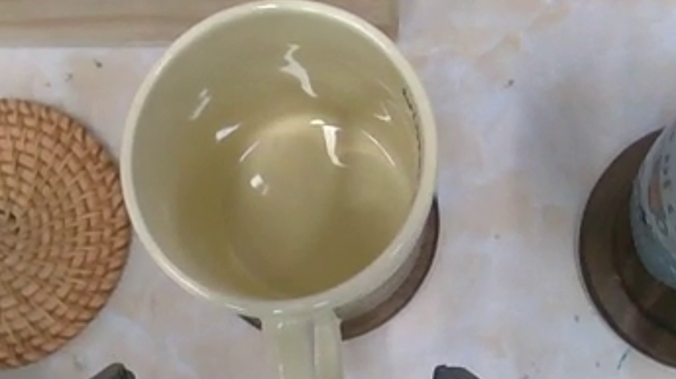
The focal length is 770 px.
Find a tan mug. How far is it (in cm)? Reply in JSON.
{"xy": [278, 163], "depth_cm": 28.3}
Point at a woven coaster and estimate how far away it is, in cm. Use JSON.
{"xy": [2, 232], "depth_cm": 30.4}
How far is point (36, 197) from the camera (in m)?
0.304
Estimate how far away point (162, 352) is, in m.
0.298
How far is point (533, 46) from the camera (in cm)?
28.8
